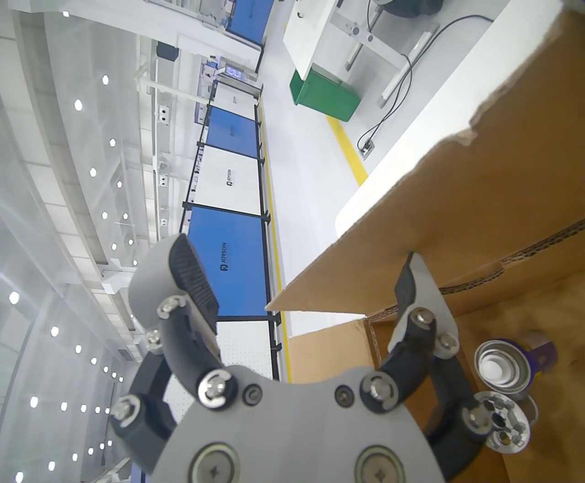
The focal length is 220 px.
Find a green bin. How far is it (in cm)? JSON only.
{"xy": [327, 93], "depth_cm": 151.4}
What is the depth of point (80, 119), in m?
5.727
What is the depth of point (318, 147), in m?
2.085
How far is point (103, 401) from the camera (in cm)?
803.4
